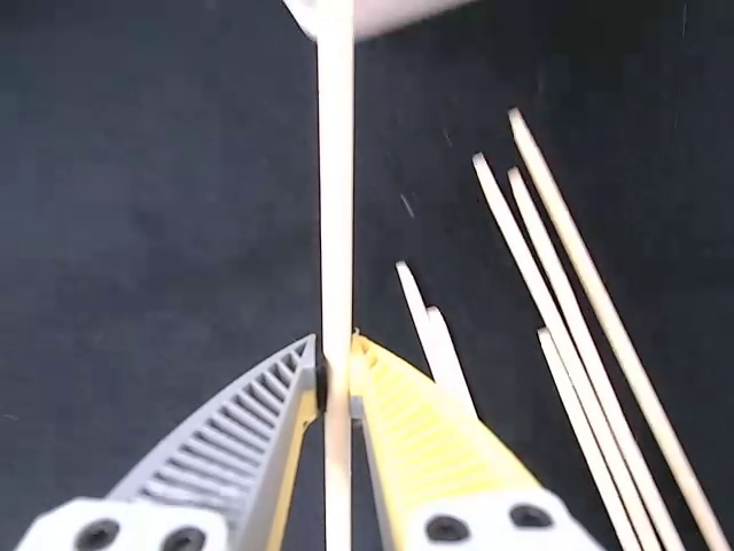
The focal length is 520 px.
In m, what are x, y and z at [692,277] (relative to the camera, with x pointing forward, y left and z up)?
(0.209, -0.131, -0.001)

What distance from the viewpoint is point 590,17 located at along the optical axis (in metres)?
0.222

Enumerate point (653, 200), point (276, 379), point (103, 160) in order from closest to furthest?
1. point (276, 379)
2. point (653, 200)
3. point (103, 160)

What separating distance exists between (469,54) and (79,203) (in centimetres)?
18.9

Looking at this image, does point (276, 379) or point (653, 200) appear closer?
point (276, 379)

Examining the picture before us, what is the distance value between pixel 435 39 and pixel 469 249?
0.308ft

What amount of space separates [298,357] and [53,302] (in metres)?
0.176

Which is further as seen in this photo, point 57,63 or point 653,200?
point 57,63

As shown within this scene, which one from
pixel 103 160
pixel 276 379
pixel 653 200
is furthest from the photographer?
pixel 103 160

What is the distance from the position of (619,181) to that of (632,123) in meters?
0.025

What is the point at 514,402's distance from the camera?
0.212m

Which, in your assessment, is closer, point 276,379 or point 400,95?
point 276,379

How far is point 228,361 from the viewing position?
226 mm

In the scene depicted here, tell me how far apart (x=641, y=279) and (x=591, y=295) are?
0.068 feet

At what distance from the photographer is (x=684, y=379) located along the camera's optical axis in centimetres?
20.5

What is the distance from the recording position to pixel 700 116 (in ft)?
0.702

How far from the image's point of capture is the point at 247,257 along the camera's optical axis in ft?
0.754

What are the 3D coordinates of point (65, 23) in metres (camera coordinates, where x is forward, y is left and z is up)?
(0.248, 0.144, 0.121)

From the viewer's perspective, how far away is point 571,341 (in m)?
0.212

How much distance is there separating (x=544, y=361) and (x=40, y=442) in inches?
8.81

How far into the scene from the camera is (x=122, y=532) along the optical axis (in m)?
0.069

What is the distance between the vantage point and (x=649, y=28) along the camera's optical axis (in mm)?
218

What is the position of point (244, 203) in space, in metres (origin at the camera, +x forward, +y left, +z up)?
(0.232, 0.055, 0.032)
